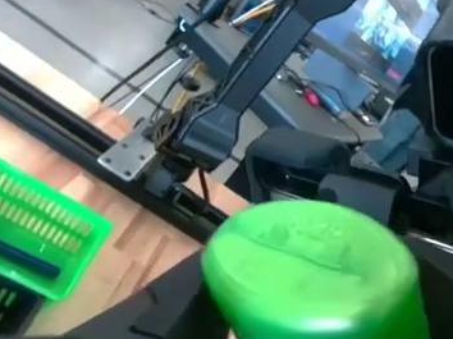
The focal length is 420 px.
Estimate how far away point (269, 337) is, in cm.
7.4
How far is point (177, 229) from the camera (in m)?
0.580
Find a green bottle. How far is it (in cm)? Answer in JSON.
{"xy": [311, 270], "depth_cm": 7.9}
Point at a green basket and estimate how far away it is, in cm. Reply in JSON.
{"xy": [18, 210], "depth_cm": 40.9}
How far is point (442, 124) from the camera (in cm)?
14.2
